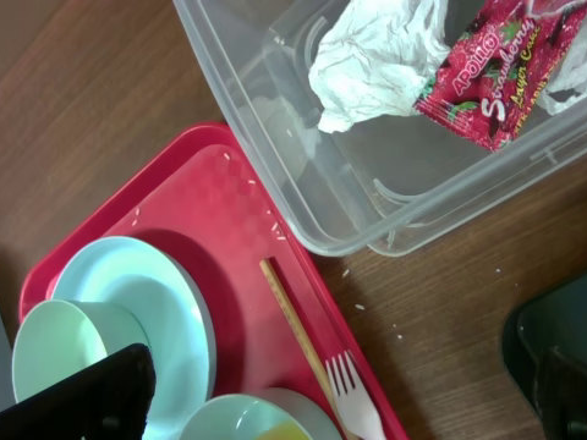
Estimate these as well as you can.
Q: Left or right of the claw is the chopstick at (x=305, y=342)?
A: Left.
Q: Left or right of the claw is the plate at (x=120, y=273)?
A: Left.
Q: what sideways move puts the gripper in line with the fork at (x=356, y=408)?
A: Right 0.8 centimeters.
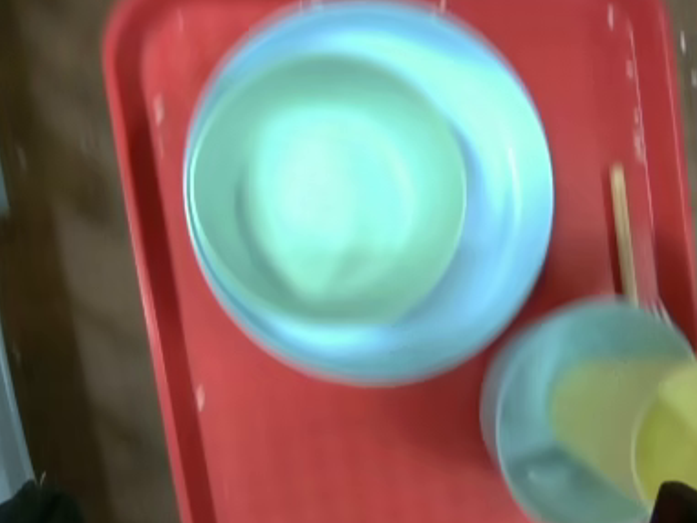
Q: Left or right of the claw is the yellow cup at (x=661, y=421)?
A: Right.
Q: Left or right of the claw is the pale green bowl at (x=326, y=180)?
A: Left.
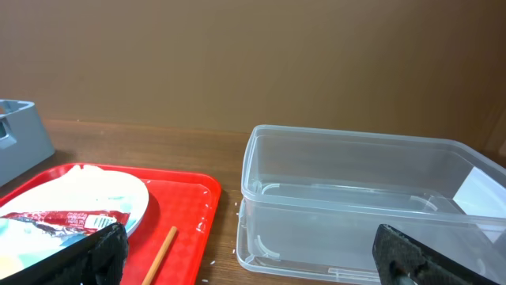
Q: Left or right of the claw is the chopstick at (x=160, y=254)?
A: Left.
